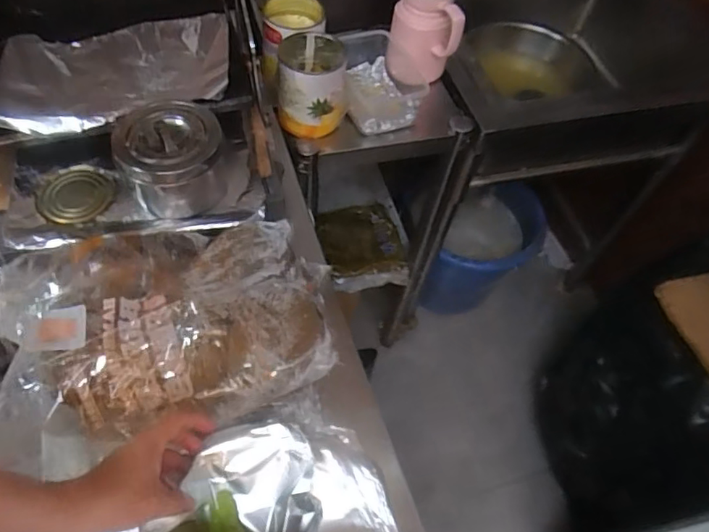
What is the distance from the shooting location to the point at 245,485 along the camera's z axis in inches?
20.17

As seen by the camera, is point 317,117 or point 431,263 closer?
point 317,117

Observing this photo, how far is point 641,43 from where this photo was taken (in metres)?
1.201

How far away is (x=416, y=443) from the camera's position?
1.351 m

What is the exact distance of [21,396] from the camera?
49.5 centimetres

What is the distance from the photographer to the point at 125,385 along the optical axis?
0.519m

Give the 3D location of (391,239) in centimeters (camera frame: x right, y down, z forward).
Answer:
(7.8, -5.7, 118.0)

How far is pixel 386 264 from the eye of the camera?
1147 mm

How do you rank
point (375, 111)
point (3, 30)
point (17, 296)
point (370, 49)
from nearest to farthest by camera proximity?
point (17, 296)
point (3, 30)
point (375, 111)
point (370, 49)

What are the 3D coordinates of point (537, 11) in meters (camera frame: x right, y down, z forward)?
(0.395, -0.553, 1.220)

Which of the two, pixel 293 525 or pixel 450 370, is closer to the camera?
pixel 293 525

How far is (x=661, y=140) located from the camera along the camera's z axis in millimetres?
1059

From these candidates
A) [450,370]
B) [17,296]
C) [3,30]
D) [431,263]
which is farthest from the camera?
[450,370]

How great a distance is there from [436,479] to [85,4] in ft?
3.859

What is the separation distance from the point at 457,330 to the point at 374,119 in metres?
0.847

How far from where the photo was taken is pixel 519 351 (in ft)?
4.909

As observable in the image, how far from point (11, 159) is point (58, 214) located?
0.313 ft

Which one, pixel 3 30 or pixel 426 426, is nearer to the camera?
pixel 3 30

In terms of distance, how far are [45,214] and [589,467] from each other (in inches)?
42.48

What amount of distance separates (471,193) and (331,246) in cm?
44.7

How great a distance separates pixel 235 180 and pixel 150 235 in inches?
5.43

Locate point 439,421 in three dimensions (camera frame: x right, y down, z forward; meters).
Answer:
(0.209, 0.387, 1.382)

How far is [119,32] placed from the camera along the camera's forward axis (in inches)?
27.19
